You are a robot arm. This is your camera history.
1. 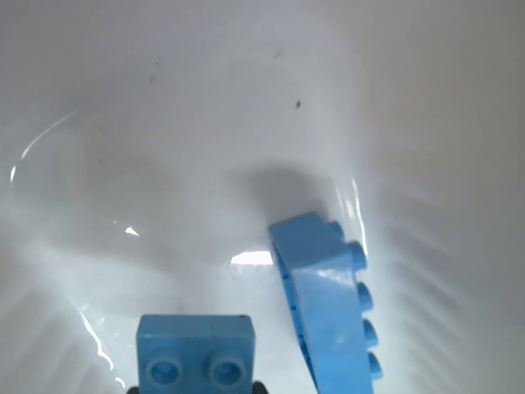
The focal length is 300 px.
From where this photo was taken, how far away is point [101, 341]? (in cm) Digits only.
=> 12.6
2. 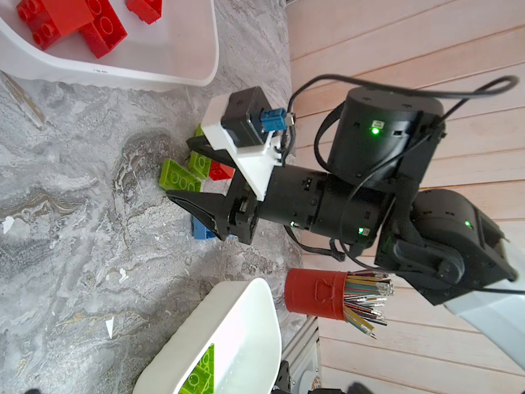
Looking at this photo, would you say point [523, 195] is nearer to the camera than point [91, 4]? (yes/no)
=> no
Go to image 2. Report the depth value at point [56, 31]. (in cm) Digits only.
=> 21.2
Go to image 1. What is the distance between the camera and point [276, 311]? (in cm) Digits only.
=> 13.5
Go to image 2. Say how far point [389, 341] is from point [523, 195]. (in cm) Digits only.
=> 37.0
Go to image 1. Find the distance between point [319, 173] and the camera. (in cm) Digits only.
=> 11.6
